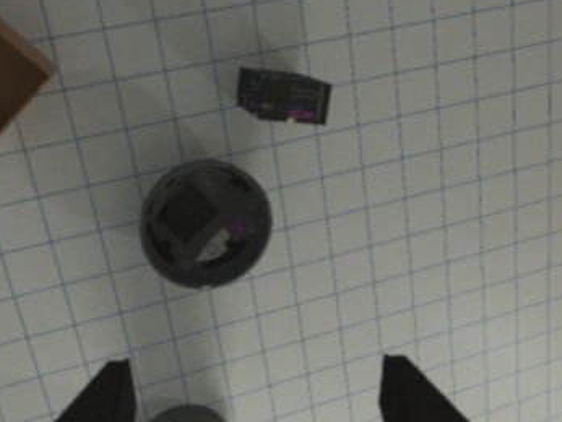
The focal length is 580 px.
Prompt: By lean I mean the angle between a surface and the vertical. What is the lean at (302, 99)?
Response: 90°

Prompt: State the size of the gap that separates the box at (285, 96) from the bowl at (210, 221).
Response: 42 millimeters

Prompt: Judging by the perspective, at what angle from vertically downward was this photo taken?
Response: 26°

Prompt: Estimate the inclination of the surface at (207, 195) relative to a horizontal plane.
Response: 0°

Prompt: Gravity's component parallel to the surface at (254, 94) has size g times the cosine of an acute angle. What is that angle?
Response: 0°

